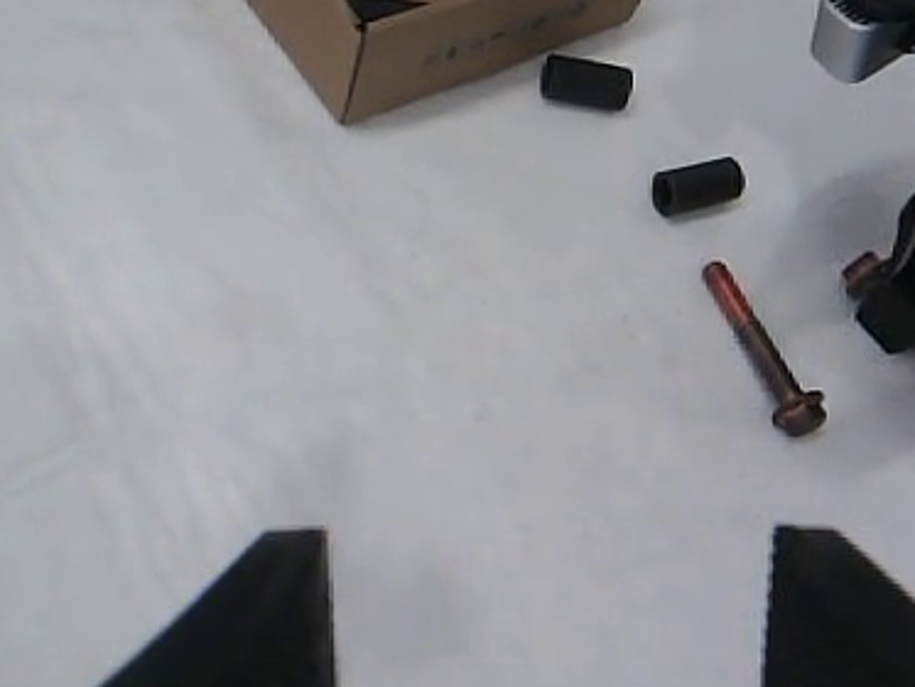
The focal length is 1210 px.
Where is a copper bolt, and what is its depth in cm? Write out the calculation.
Location: (798, 408)
Opposite edges: (737, 283), (810, 433)
Size in pixels = √((810 − 737)² + (433 − 283)²) = 167 px
Actual size ≈ 6.2 cm
Depth = focal length × actual size / size in pixels = 1210 × 6.2 / 167 = 44.9 cm
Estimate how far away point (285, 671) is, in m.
0.100
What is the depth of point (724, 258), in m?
0.467
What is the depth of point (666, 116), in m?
0.498
